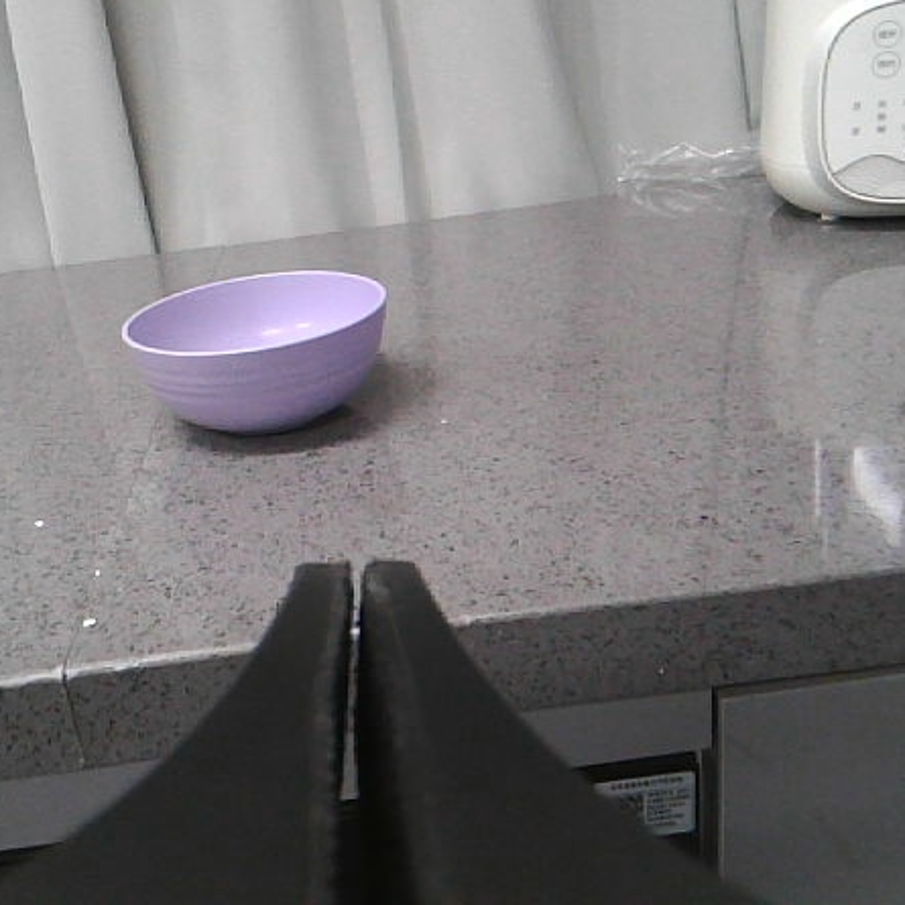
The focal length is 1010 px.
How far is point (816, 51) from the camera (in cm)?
68.5
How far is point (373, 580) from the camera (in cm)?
11.3
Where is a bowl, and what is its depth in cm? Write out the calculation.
Position in the image: (259, 354)
Opposite edges: (138, 367), (378, 341)
Apparent size = √((378 - 138)² + (367 - 341)²) = 241 px
True size ≈ 11.5 cm
Depth = focal length × true size / apparent size = 1010 × 11.5 / 241 = 48.2 cm
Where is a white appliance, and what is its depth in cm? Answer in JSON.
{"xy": [885, 80], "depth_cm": 66.8}
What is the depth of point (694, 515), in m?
0.387
